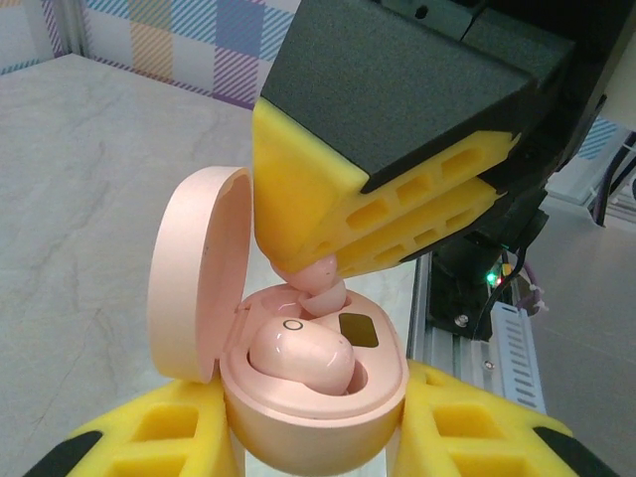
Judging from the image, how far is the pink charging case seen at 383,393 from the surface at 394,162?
42 mm.
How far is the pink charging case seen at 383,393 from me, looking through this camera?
70 mm.
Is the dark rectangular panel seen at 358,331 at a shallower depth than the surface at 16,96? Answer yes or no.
Yes.
